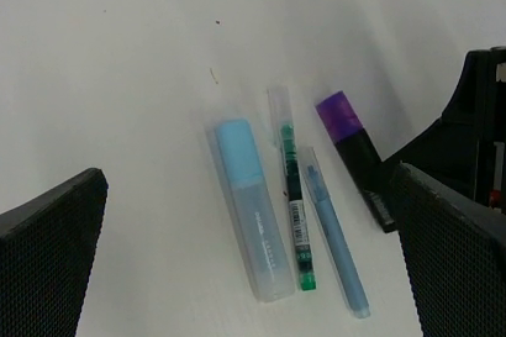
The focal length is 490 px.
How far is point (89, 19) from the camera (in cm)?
33.7
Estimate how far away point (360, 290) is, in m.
0.323
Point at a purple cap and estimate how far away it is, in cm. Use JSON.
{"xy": [336, 111], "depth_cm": 35.7}
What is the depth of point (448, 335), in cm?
10.8
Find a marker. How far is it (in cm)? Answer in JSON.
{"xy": [341, 256], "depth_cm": 32.8}
